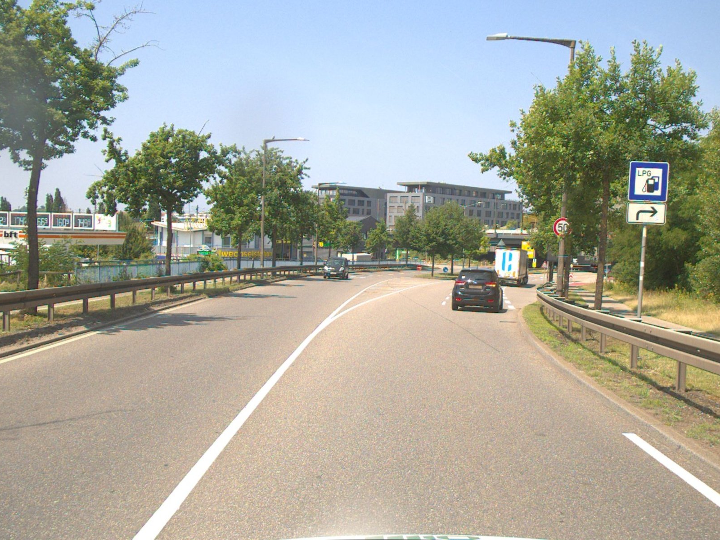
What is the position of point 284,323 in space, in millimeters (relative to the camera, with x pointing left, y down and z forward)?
(1850, 1255, 17811)

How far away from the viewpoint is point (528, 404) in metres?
8.26

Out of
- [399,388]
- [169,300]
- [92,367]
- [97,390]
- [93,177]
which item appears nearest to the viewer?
[97,390]

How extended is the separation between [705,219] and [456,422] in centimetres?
2344

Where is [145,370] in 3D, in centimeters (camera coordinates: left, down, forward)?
(297, 132, 1019)

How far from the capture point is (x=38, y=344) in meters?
12.3

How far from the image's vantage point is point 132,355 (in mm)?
11649

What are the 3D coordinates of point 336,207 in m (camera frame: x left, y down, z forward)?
(2.46, -6.38, 78.32)

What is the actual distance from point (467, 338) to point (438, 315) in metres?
7.79

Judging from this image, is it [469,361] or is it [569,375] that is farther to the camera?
[469,361]

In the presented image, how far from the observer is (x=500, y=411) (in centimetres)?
777

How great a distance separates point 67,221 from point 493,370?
149ft

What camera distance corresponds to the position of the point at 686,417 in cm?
699

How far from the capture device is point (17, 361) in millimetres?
10665

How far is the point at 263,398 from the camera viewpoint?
8360mm

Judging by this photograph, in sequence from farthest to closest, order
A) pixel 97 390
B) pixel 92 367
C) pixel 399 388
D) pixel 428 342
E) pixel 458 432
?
pixel 428 342 > pixel 92 367 > pixel 399 388 > pixel 97 390 > pixel 458 432

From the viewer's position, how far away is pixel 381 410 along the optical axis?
7.69 m

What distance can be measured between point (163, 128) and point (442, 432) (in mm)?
23767

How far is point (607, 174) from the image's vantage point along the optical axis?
1501cm

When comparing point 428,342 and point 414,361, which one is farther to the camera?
point 428,342

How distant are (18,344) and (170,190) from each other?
658 inches

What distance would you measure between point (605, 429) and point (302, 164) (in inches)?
1851

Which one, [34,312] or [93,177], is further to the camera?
[93,177]
